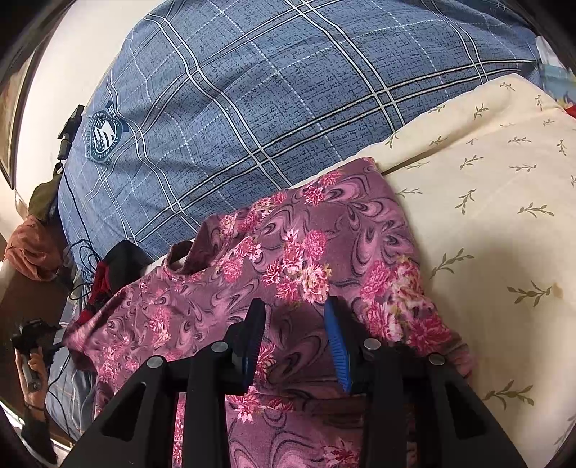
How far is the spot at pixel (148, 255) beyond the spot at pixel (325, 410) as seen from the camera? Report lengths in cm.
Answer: roughly 29.4 centimetres
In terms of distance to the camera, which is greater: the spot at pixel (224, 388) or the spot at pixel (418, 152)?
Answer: the spot at pixel (418, 152)
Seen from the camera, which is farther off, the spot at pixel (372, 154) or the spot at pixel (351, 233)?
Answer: the spot at pixel (372, 154)
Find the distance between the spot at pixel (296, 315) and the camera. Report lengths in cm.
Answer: roughly 12.8 centimetres
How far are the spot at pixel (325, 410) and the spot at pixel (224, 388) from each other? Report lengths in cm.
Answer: roughly 4.8 centimetres
